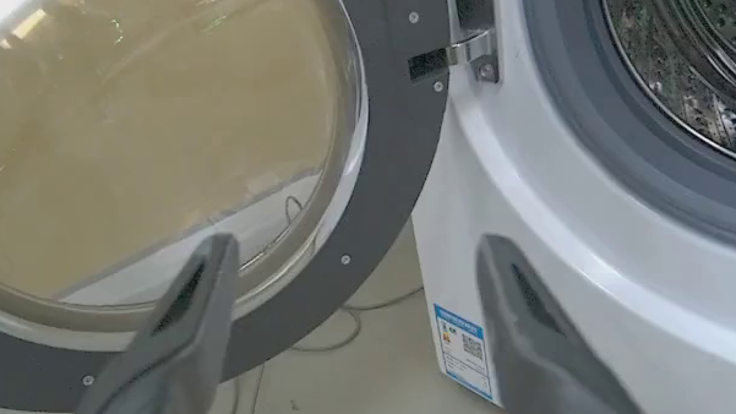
[request] How far off is the spot at pixel (x=230, y=406) from whoever took this picture? Roughly is fine. Tell me briefly.
[reply] Its depth is about 78 centimeters.
[request] How far off is the spot at pixel (x=131, y=125) from whoever took this picture? Roughly is fine. Tell me briefly.
[reply] That's 36 centimeters.
[request] How far would I have to move to get from the spot at pixel (x=723, y=54) to the spot at pixel (x=420, y=12) in a straight line? Roughly is fine. Tell me briefly.
[reply] Roughly 46 centimeters.
[request] If you measured from the camera, would the spot at pixel (x=219, y=31) or the spot at pixel (x=420, y=12) be closer? Tell me briefly.
[reply] Pretty sure it's the spot at pixel (x=219, y=31).
[request] Determine whether the spot at pixel (x=91, y=359) is located at a distance greater than 70 centimeters from the camera.
[reply] no
[request] Checking: how far is the spot at pixel (x=723, y=54) from my camera right now? Roughly is fine. Tell me briefly.
[reply] 70 centimeters from the camera.
[request] What's the depth of the spot at pixel (x=7, y=230) in this frame? Roughly is fine. Tell me briefly.
[reply] That's 35 centimeters.
[request] What is the Euclidean distance between the spot at pixel (x=219, y=31) and the spot at pixel (x=7, y=230)? Roughly is fine. Tell me briefly.
[reply] ~18 centimeters
